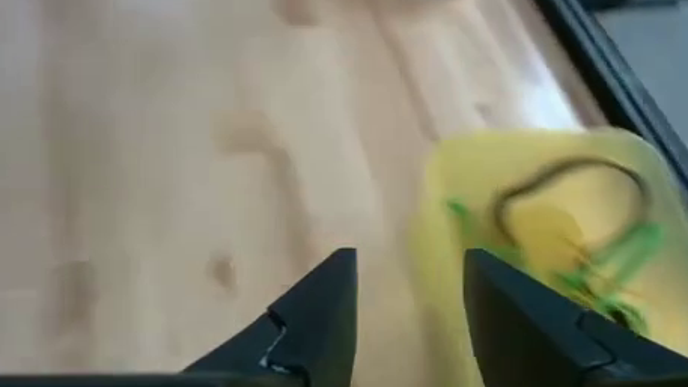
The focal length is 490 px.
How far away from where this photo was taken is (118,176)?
269mm

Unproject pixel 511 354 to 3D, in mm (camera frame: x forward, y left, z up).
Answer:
(79, -28, -26)

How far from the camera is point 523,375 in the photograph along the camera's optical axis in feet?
0.244

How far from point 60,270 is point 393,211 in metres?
0.171

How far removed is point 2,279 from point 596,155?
0.299 metres

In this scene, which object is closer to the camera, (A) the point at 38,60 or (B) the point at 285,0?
(A) the point at 38,60

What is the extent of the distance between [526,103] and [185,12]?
0.241 meters

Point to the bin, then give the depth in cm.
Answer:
(557, 238), 27.4 cm

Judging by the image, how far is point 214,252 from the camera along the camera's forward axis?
0.840ft

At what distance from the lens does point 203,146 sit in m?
0.285

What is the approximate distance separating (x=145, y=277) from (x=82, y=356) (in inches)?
1.67

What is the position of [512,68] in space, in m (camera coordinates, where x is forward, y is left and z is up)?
(0.354, -0.125, 0.092)

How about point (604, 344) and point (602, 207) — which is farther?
point (602, 207)

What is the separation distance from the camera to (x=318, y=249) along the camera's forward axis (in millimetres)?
264

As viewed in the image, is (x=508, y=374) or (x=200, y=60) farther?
(x=200, y=60)

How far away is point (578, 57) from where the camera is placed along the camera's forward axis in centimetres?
36.1

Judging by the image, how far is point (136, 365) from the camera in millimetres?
226

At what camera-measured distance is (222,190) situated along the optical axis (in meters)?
0.274
